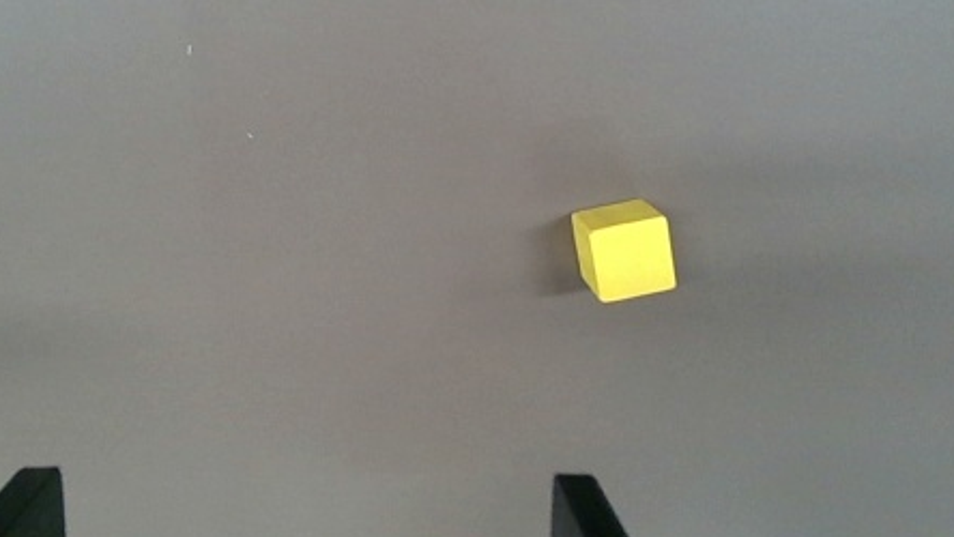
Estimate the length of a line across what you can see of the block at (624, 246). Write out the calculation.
Actual span ≈ 6.1 cm
Edge pixels: (616, 205), (634, 298)
Span in pixels = √((634 − 616)² + (298 − 205)²) = 95 px
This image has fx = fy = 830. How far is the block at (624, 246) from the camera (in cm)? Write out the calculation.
Distance from the camera = focal length × actual span ÷ span in pixels = 830 × 6.1 ÷ 95 = 53.3 cm
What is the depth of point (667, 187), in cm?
55.7
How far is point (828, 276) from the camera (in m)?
0.571
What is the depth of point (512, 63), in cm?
53.7
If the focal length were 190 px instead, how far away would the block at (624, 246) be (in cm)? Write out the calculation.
Distance from the camera = focal length × actual span ÷ span in pixels = 190 × 6.1 ÷ 95 = 12.2 cm
